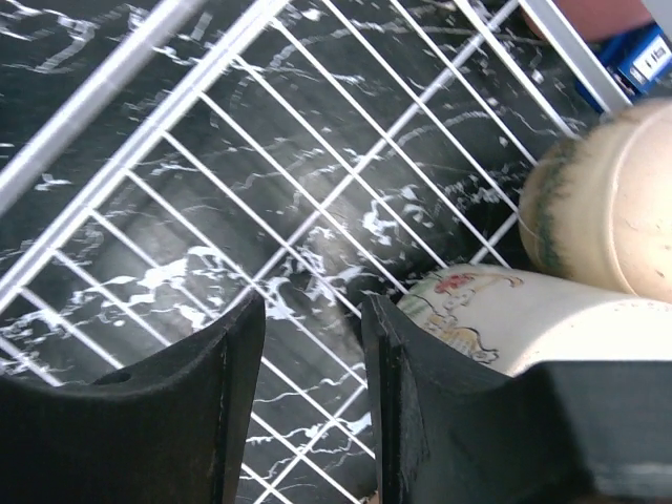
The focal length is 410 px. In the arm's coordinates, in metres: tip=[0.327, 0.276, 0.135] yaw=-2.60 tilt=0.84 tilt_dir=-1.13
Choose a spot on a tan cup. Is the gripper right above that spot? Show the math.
Tan cup: at (609, 210)
Going straight down, the gripper lands at: (298, 274)
Offset right in the image ≈ 0.117 m
Offset up in the image ≈ 0.035 m
Image right, in the arm's axes = (cos(yaw), sin(yaw)) = (cos(-2.60), sin(-2.60)) = (-0.857, -0.516)
Image up, in the arm's axes = (-sin(yaw), cos(yaw)) = (0.516, -0.857)
Move = offset right × image right + offset up × image up = 0.117 × (-0.857, -0.516) + 0.035 × (0.516, -0.857) = (-0.082, -0.090) m
Target = tip + move = (0.327, 0.276) + (-0.082, -0.090) = (0.245, 0.186) m
Distance to move = √((-0.082)² + (-0.090)²) = 0.122 m
Lined up (within 0.02 m)? 0.122 ≥ 0.02, so no
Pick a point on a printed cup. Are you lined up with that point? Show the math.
Printed cup: at (525, 320)
Going straight down, the gripper lands at: (298, 274)
Offset right in the image ≈ 0.067 m
Offset up in the image ≈ -0.004 m
Image right, in the arm's axes = (cos(yaw), sin(yaw)) = (cos(-2.60), sin(-2.60)) = (-0.857, -0.516)
Image up, in the arm's axes = (-sin(yaw), cos(yaw)) = (0.516, -0.857)
Move = offset right × image right + offset up × image up = 0.067 × (-0.857, -0.516) + (-0.004) × (0.516, -0.857) = (-0.059, -0.031) m
Target = tip + move = (0.327, 0.276) + (-0.059, -0.031) = (0.268, 0.245) m
Distance to move = √((-0.059)² + (-0.031)²) = 0.067 m
Lined up (within 0.02 m)? 0.067 ≥ 0.02, so no
